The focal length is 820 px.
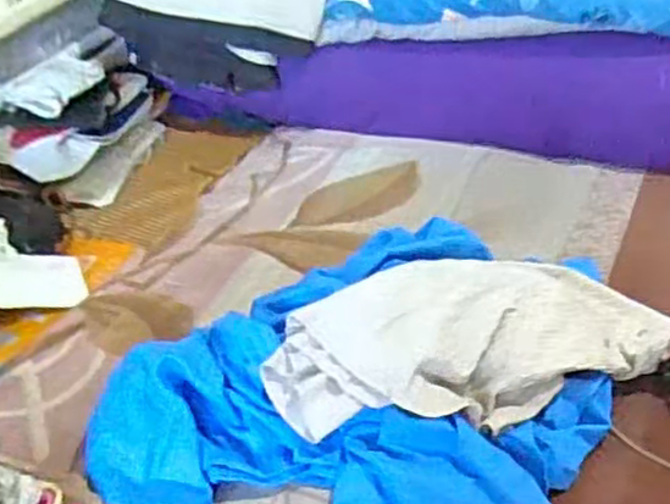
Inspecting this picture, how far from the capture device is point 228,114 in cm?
171.8

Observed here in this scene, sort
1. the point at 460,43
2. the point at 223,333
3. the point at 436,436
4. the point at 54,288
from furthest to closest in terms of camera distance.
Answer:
the point at 460,43 → the point at 54,288 → the point at 223,333 → the point at 436,436

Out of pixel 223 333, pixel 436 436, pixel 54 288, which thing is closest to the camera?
pixel 436 436

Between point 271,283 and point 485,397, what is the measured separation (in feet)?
1.427

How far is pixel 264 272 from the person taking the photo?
1.228m

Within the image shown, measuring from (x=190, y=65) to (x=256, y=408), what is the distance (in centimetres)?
96.8

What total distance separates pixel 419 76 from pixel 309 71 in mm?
206

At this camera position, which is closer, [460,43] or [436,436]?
[436,436]

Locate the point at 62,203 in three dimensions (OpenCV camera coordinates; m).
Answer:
(-0.444, -0.074, 1.475)

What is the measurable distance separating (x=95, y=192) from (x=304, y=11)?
52.0 cm

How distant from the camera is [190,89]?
171.5 cm

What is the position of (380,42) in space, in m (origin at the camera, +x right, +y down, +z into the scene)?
(0.092, -0.377, 1.553)

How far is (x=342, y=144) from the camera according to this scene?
5.308 ft

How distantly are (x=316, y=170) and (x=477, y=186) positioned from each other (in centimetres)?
29.0

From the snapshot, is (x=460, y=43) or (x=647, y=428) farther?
(x=460, y=43)

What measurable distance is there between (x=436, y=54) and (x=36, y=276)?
78.5 cm

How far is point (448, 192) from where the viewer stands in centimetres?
135.4

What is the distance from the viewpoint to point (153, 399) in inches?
35.77

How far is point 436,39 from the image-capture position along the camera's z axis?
1.491 meters

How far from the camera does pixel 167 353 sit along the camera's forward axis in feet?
3.077

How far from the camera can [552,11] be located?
1364 mm

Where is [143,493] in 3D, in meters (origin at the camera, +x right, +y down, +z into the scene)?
(-0.192, 0.249, 0.854)
